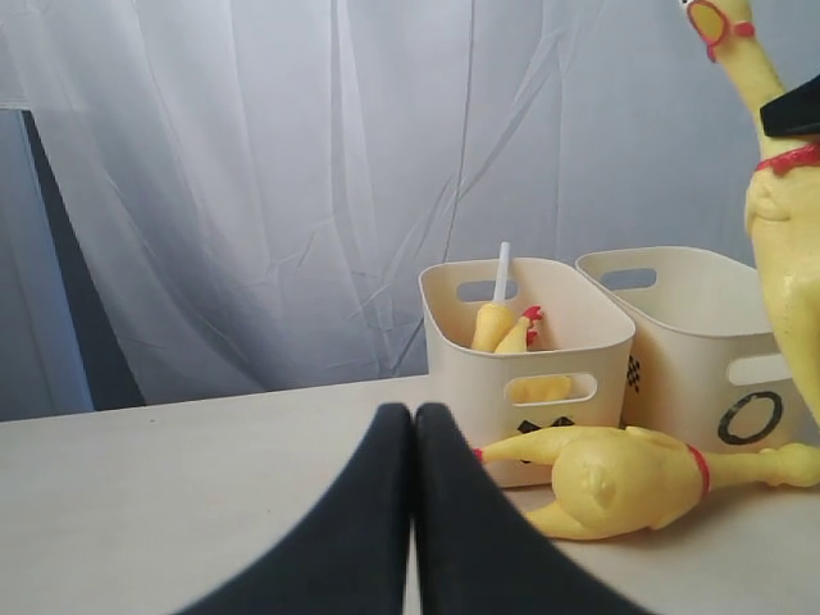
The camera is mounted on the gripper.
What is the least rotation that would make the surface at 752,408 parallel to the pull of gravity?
4°

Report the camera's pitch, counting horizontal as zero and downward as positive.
22°

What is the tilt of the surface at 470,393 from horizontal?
85°

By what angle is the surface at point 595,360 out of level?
83°

